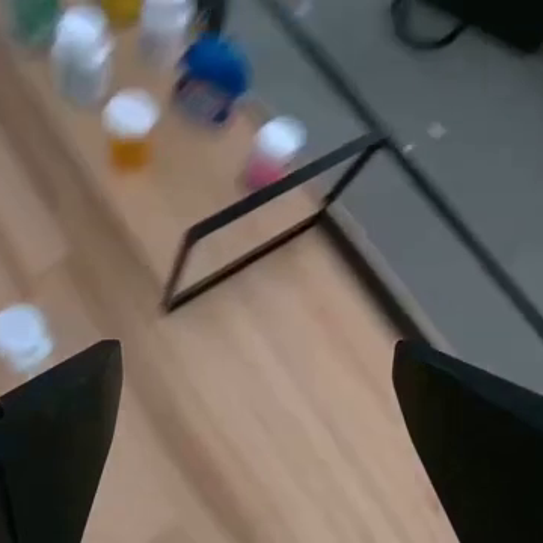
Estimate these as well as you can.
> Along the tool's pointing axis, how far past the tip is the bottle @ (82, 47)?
39.9 centimetres
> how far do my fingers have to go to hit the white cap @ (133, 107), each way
left 8.8 centimetres, then up 3.9 centimetres, then forward 37.5 centimetres
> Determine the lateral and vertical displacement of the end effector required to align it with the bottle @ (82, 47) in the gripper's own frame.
left 13.6 centimetres, then up 9.2 centimetres
